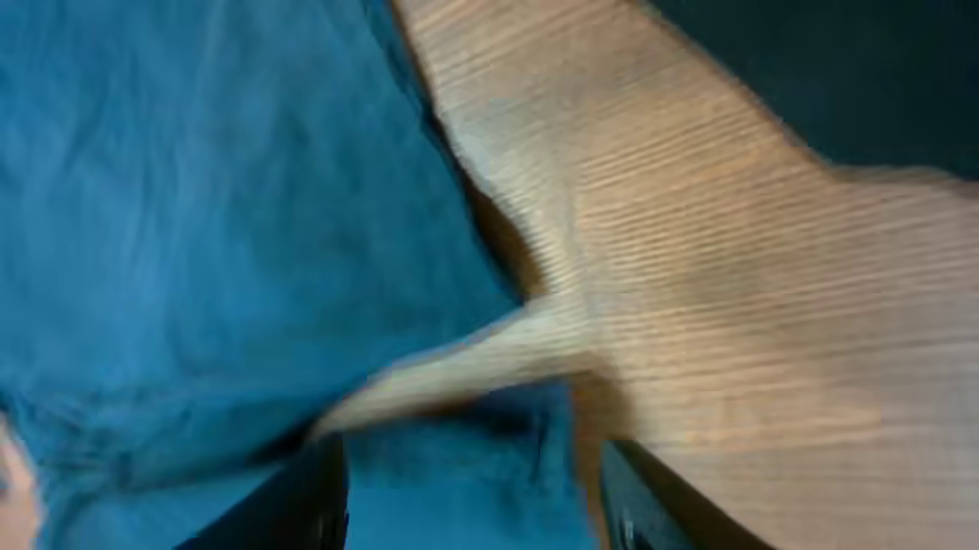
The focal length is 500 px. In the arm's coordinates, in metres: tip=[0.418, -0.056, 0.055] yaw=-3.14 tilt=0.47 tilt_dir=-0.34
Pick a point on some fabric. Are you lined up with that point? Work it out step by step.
Fabric: pixel (242, 254)
Spot straight below the gripper: (576, 336)
Offset right in the image ≈ -0.144 m
Offset up in the image ≈ 0.010 m
Image right, in the arm's axes = (cos(yaw), sin(yaw)) = (cos(-3.14), sin(-3.14)) = (-1.000, -0.002)
Image up, in the arm's axes = (-sin(yaw), cos(yaw)) = (0.002, -1.000)
Move = offset right * image right + offset up * image up = -0.144 * (-1.000, -0.002) + 0.010 * (0.002, -1.000) = (0.144, -0.010) m
Goal = tip + move = (0.418, -0.056) + (0.144, -0.010) = (0.562, -0.066) m
Distance to move = sqrt(0.144^2 + (-0.010)^2) = 0.144 m
Lined up (within 0.02 m)? 0.144 >= 0.02, so no
